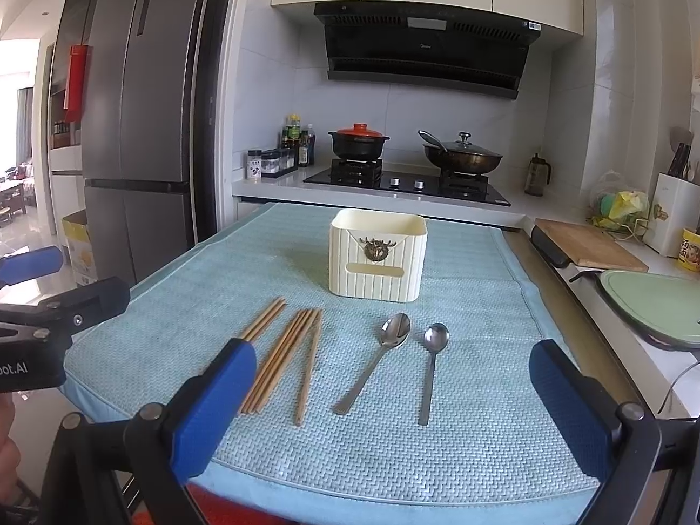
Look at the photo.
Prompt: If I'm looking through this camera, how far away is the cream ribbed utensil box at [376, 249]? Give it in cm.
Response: Close to 54.4 centimeters.

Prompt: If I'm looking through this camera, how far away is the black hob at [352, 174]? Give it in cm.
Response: Close to 130.0 centimeters.

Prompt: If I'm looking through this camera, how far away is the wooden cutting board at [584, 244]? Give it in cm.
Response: Close to 72.5 centimeters.

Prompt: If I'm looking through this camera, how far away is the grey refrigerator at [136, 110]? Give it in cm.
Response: Close to 99.5 centimeters.

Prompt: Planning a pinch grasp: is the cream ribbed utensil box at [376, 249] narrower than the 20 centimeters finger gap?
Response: yes

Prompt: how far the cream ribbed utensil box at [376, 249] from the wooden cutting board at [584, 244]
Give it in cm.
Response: The distance is about 53.3 centimeters.

